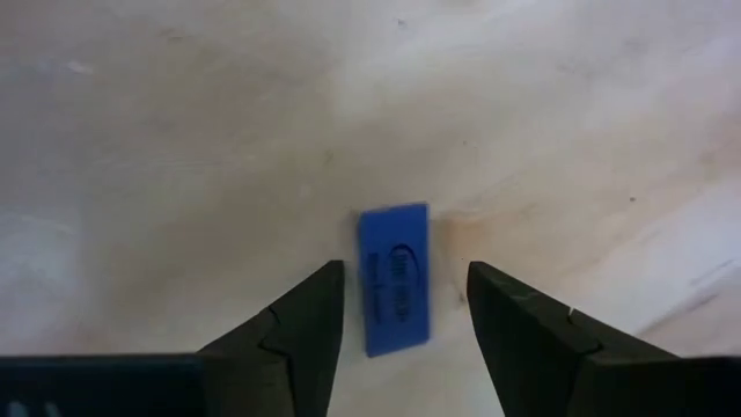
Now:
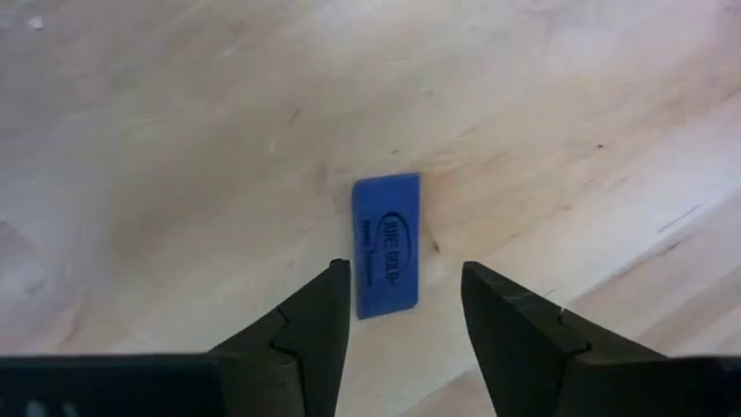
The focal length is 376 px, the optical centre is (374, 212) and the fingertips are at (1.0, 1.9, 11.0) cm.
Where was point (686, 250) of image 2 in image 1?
[717, 306]
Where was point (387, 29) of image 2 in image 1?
[427, 81]
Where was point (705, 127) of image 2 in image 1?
out of view
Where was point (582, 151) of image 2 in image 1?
[615, 204]
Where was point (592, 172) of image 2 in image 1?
[623, 225]
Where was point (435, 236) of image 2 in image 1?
[461, 287]
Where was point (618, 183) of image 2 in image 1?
[650, 236]
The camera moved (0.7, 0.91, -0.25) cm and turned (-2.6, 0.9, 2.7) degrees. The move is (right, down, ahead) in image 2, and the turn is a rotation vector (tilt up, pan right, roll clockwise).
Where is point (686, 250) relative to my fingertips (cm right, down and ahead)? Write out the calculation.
In image 1: (717, 306)
Lens distortion: small
Corrected for the turn = (717, 306) rotated by (2.6, -0.9, -2.7) degrees = (707, 271)
Parallax in x = 707 − 686 = 21 px
Pixels from centre = 707 − 374 = 333 px
Depth = (focal length × move right − pixels from centre × move ahead) / parallax = (376 × 0.7 − 333 × (-0.25)) / 21 = (263.2 − (-83.25)) / 21 = 346.45 / 21 = 16.5 cm
Right of the camera ≈ 13.9 cm
Down from the camera ≈ 1.7 cm
Offset = (right, down, depth) − fingertips = (13.9, 1.7, 16.5) − (1.0, 1.9, 11.0) = (12.9, -0.2, 5.5) cm
Is that point where the fingertips would close? no
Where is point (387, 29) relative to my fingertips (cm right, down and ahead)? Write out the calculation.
In image 1: (427, 81)
Lens distortion: small
Corrected for the turn = (427, 81) rotated by (2.6, -0.9, -2.7) degrees = (415, 60)
Parallax in y = 60 − 29 = 31 px
Pixels from centre = 60 − 212 = -152 px
Depth = (focal length × move down − pixels from centre × move ahead) / parallax = (376 × 0.91 − (-152) × (-0.25)) / 31 = (342.16 − 38) / 31 = 304.16 / 31 = 9.8 cm
Right of the camera = (x − centre x) × depth / focal length = (387 − 374) × 9.8 / 376 = 0.3 cm
Down from the camera = (y − centre y) × depth / focal length = (29 − 212) × 9.8 / 376 = -4.8 cm
Offset = (right, down, depth) − fingertips = (0.3, -4.8, 9.8) − (1.0, 1.9, 11.0) = (-0.7, -6.7, -1.2) cm
Is that point where the fingertips would close? no
